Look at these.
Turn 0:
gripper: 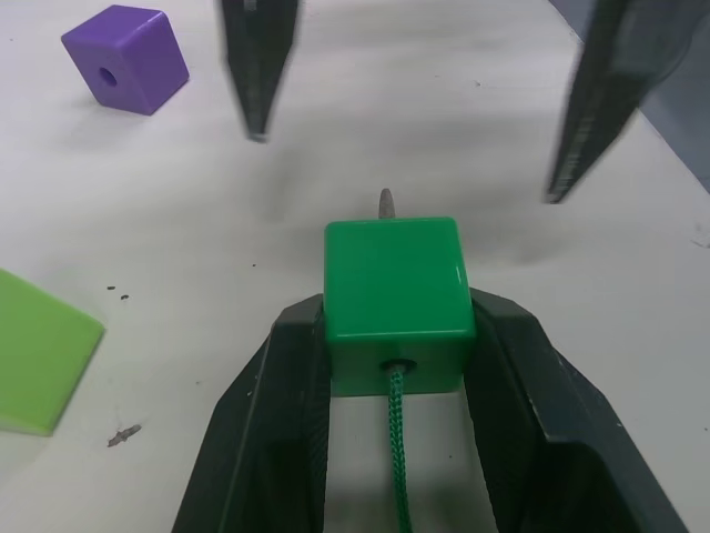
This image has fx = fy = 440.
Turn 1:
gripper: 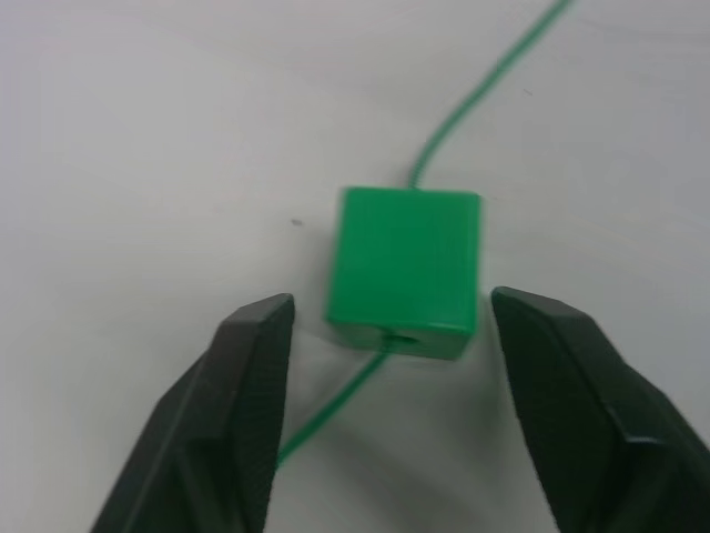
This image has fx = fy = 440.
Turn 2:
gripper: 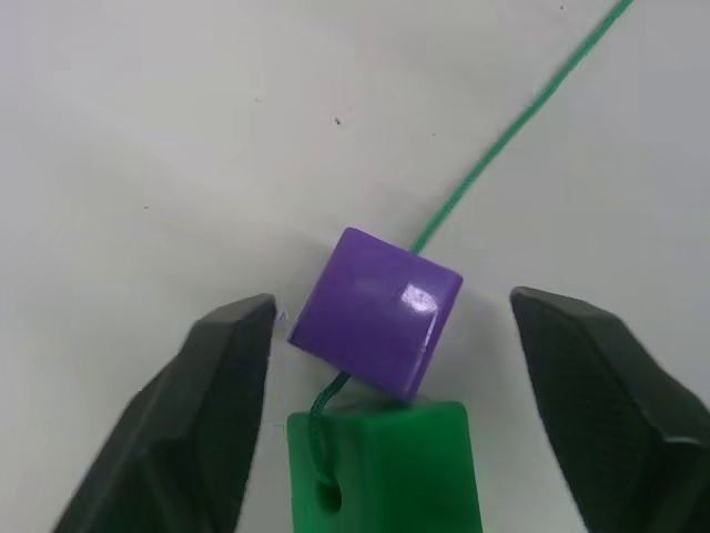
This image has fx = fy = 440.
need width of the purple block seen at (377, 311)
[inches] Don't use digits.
One inch.
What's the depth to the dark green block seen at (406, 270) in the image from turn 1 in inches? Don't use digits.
Three inches.
